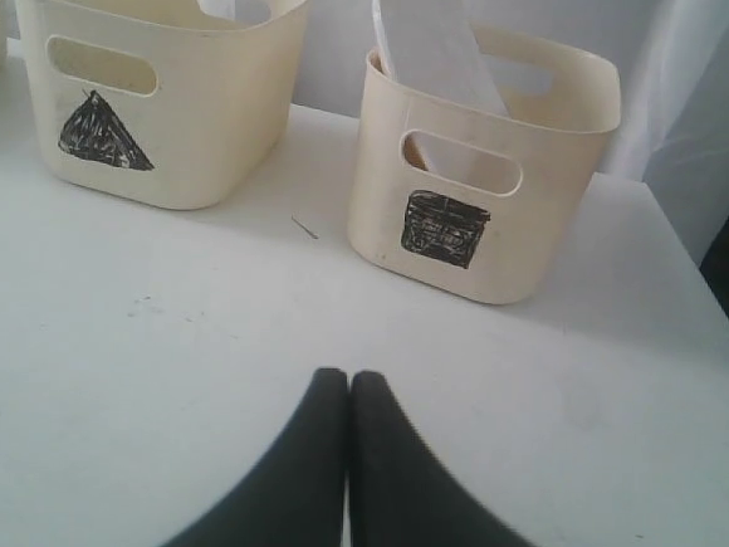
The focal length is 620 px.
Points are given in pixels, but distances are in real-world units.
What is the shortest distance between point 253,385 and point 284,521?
1.071ft

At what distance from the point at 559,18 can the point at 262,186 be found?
0.402m

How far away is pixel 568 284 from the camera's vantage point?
54.7 cm

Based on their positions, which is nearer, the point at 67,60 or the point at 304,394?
the point at 304,394

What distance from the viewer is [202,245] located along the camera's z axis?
50.2 centimetres

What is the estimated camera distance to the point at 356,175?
512 millimetres

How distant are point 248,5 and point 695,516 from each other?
611 millimetres

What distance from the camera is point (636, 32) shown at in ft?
2.382

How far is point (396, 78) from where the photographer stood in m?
0.440

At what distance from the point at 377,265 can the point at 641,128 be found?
45.9cm

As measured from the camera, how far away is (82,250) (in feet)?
1.546

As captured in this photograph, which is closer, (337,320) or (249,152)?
(337,320)

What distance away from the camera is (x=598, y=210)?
684 mm

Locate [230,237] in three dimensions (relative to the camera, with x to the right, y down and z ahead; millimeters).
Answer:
(-113, -31, 519)

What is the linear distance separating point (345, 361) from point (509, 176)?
0.182 m

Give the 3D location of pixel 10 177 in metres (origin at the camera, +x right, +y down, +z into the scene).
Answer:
(-0.310, -0.084, 0.538)

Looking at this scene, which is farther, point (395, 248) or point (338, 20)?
point (338, 20)

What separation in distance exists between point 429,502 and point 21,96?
755 mm

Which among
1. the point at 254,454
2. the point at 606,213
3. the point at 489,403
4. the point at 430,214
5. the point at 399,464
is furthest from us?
the point at 606,213

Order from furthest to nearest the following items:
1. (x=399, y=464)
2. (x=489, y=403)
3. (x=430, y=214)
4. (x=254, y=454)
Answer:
1. (x=430, y=214)
2. (x=489, y=403)
3. (x=254, y=454)
4. (x=399, y=464)

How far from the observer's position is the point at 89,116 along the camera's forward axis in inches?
18.77

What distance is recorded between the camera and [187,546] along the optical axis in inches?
2.51

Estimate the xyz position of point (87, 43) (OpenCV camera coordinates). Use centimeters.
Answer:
(-19.0, -15.8, 41.8)
